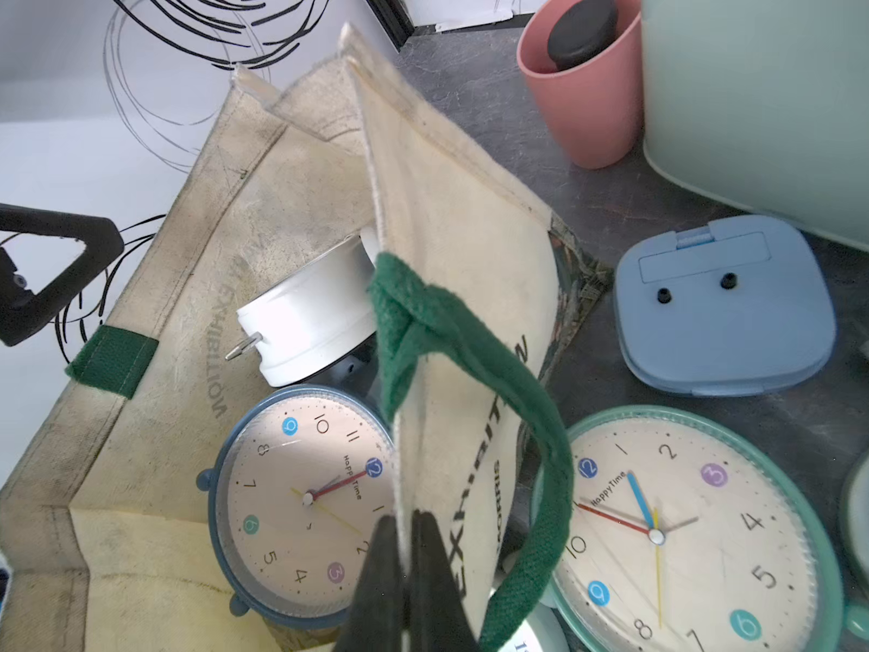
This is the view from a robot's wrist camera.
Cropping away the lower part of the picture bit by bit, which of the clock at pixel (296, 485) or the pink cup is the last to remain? The pink cup.
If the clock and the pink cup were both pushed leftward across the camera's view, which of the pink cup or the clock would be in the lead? The clock.
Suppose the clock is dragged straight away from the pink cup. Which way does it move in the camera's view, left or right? Left.
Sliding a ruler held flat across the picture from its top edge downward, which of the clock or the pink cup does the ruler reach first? The pink cup.
